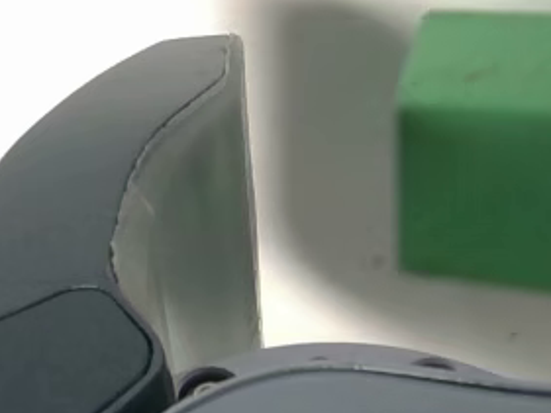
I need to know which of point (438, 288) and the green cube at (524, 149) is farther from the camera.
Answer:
point (438, 288)
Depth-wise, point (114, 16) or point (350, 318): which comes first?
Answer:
point (114, 16)
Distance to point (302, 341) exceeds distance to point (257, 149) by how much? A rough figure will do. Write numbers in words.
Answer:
thirty-five millimetres
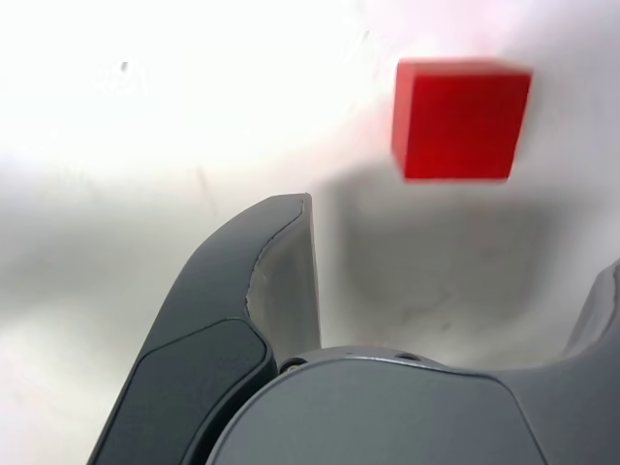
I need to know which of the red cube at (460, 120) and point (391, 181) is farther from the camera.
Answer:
point (391, 181)
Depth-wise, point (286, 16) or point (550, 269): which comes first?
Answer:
point (286, 16)
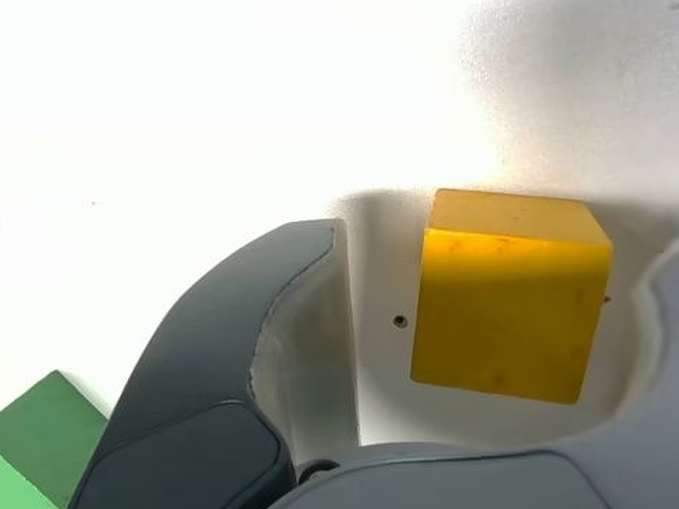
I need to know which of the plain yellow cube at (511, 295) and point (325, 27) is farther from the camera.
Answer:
point (325, 27)
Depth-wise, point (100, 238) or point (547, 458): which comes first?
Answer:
point (547, 458)
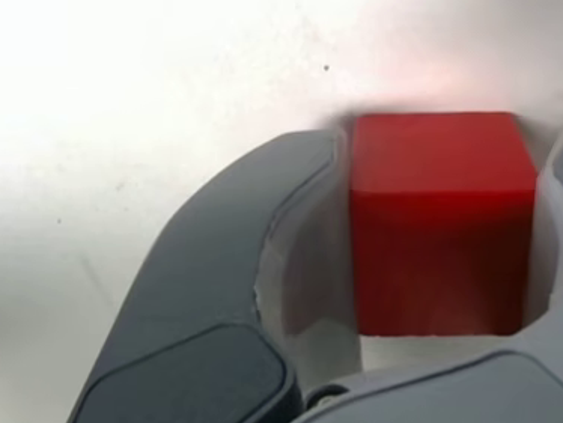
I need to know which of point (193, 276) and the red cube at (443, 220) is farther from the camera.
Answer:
the red cube at (443, 220)
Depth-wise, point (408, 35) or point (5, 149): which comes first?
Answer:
point (408, 35)
